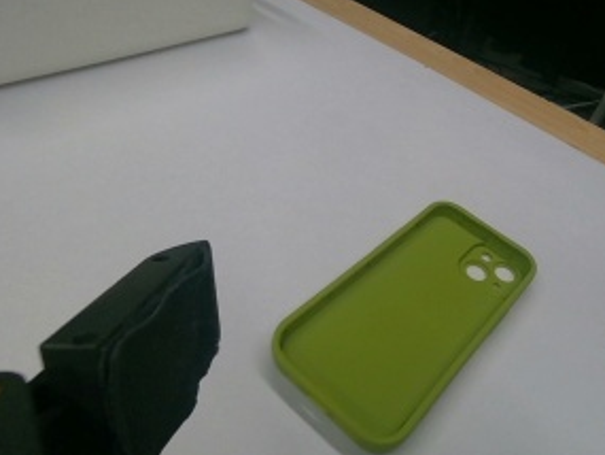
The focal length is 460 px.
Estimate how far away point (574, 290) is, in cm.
27.8
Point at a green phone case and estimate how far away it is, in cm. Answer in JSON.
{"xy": [374, 343], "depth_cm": 22.7}
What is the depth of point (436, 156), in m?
0.348
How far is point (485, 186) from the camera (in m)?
0.334
